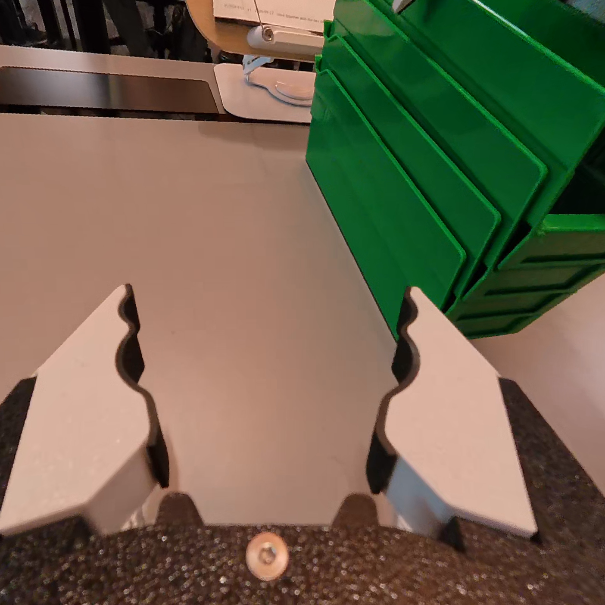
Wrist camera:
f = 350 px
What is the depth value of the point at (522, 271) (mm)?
About 203 mm
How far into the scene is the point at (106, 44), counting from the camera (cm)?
About 65.2 cm
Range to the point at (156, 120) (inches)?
About 16.2 in
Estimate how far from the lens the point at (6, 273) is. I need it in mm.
About 238 mm
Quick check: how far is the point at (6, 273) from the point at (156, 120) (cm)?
About 26.4 cm
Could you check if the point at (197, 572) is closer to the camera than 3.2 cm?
No
